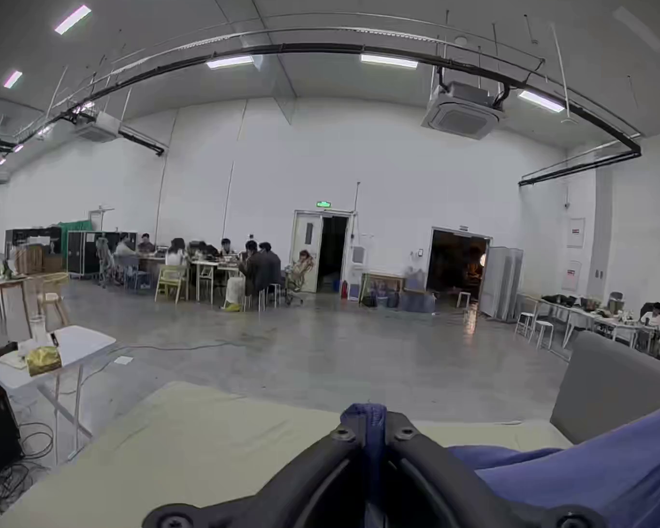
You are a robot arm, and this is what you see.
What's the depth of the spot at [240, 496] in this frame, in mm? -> The camera is 588 millimetres from the spot at [240, 496].
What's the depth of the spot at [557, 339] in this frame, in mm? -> The camera is 4197 millimetres from the spot at [557, 339].
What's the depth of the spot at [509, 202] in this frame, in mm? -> The camera is 6323 millimetres from the spot at [509, 202].
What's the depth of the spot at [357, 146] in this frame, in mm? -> The camera is 6727 millimetres from the spot at [357, 146].
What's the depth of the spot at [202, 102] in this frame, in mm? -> The camera is 7045 millimetres from the spot at [202, 102].
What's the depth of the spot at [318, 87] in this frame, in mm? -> The camera is 6267 millimetres from the spot at [318, 87].
